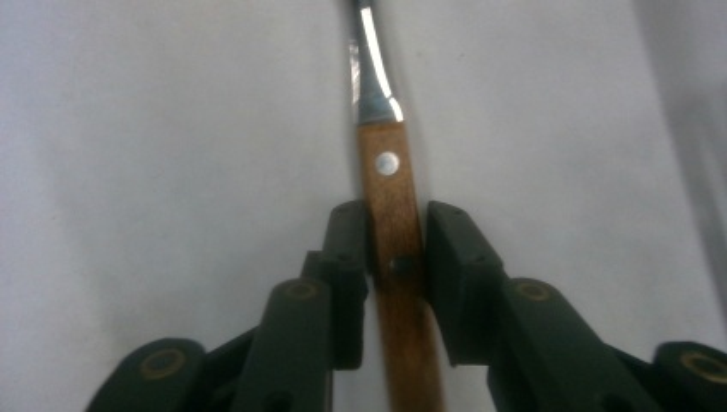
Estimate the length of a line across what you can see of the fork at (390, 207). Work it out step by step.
Physical size: about 1.1 cm
Edge pixels: (368, 211), (416, 204)
Size in pixels = sqrt((416 - 368)^2 + (211 - 204)^2) = 49 px
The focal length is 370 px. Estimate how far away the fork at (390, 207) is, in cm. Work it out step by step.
Distance from the camera = focal length * physical size / size in pixels = 370 * 1.1 / 49 = 8.3 cm
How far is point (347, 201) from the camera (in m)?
0.109
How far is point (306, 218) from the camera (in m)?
0.110
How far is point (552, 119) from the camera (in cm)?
10.9
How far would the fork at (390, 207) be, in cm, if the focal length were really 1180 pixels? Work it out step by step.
Distance from the camera = focal length * physical size / size in pixels = 1180 * 1.1 / 49 = 26.5 cm
